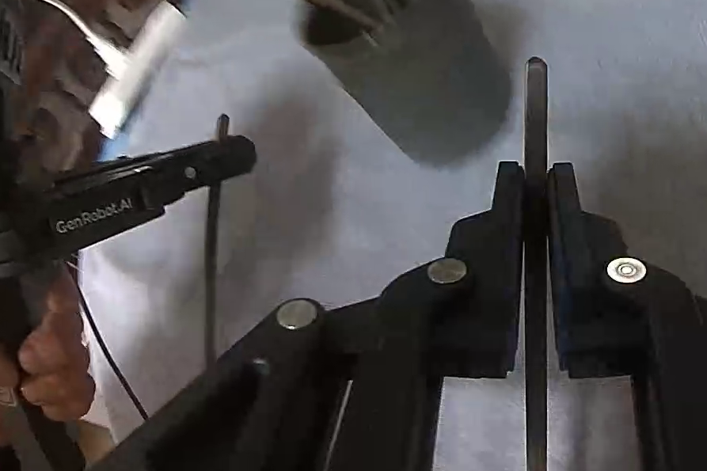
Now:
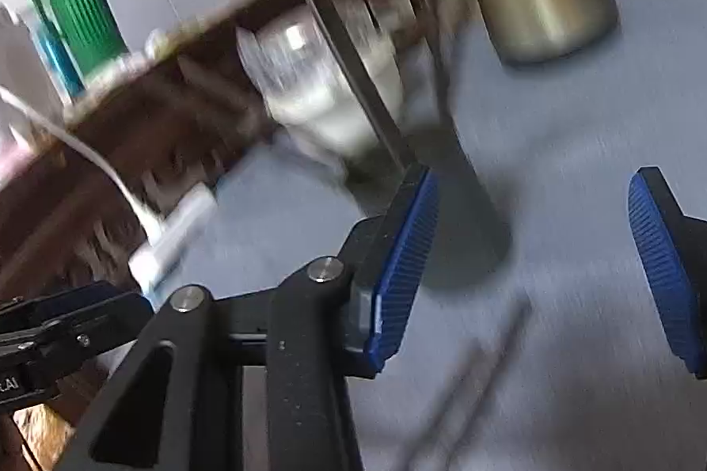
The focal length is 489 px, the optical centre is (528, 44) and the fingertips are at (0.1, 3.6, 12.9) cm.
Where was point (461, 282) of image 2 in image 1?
[453, 148]
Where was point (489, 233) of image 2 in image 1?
[487, 92]
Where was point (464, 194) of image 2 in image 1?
[460, 41]
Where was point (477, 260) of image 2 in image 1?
[473, 126]
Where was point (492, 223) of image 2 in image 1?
[491, 72]
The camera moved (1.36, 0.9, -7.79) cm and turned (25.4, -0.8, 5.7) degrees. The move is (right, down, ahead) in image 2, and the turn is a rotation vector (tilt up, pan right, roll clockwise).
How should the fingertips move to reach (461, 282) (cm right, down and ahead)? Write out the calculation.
Match in image 1: (453, 148)
Lens distortion: too large to triangulate
Estimated depth ≈ 27.7 cm
Right of the camera ≈ -4.2 cm
Down from the camera ≈ 14.9 cm
From the fingertips = (right, down, depth) - fingertips = (-4.2, 14.9, 27.7) - (0.1, 3.6, 12.9) = (-4.3, 11.3, 14.8) cm
If I closed now, would that point be between the fingertips? no
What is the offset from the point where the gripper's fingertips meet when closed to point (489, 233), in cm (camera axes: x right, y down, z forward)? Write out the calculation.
Match in image 1: (487, 92)
Lens distortion: too large to triangulate
Estimated depth ≈ 29.0 cm
Right of the camera ≈ -2.4 cm
Down from the camera ≈ 11.8 cm
From the fingertips = (right, down, depth) - fingertips = (-2.4, 11.8, 29.0) - (0.1, 3.6, 12.9) = (-2.5, 8.2, 16.1) cm
If I closed now, would that point be between the fingertips? no
